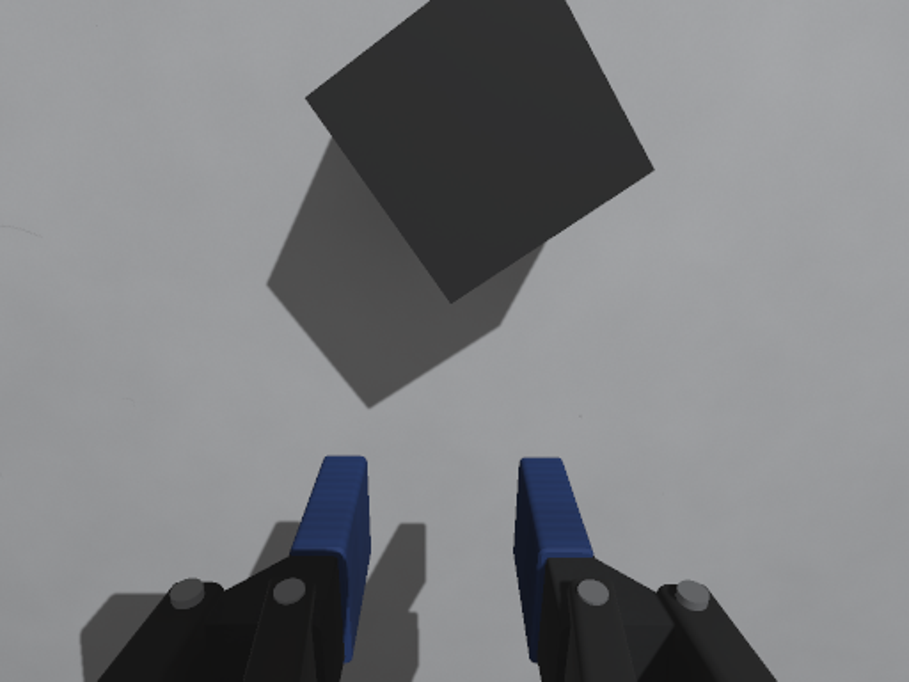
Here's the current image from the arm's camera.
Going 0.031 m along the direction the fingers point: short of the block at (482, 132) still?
No.
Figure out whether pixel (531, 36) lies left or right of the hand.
right
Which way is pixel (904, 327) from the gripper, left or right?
right
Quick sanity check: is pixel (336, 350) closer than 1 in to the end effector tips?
No.
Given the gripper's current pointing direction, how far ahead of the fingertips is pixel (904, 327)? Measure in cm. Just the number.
6.3
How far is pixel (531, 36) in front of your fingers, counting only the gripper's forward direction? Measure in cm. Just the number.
1.3
